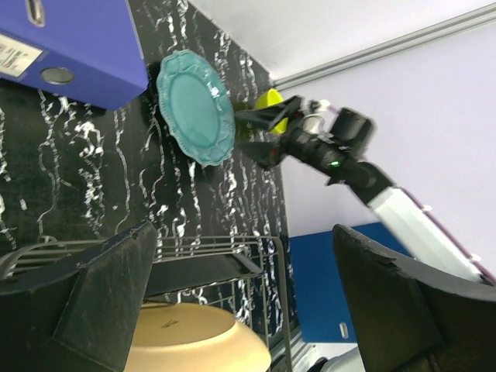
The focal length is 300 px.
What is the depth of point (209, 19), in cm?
64.7
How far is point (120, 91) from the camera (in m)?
0.35
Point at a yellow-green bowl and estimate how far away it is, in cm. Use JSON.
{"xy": [271, 97], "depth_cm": 75.8}
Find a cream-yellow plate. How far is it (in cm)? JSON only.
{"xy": [181, 337], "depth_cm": 24.1}
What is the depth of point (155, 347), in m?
0.22
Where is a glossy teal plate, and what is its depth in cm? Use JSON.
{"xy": [195, 105], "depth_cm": 54.4}
